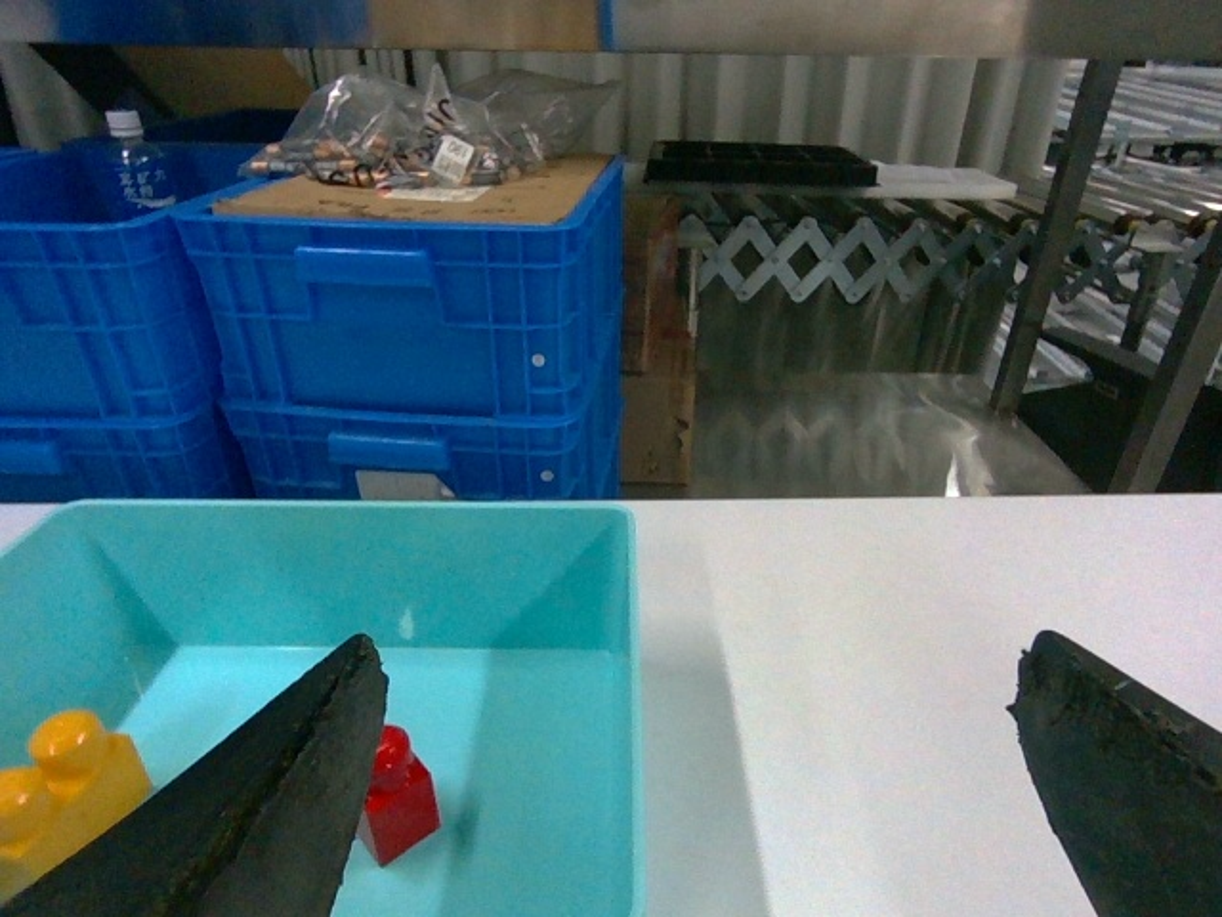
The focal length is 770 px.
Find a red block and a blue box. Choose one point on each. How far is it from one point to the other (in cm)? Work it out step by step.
Red block: pixel (401, 799), depth ≈ 33.5 cm
Blue box: pixel (571, 572), depth ≈ 43.8 cm
Offset in the image plane ≈ 11.0 cm
Depth offset = 43.8 − 33.5 = 10.3 cm
Straight-line distance = √(offset in the image plane² + depth offset²) = √(11.0² + 10.3²) = 15.1 cm
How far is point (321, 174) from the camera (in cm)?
75.0
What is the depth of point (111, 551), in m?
0.433
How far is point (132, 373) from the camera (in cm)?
61.3
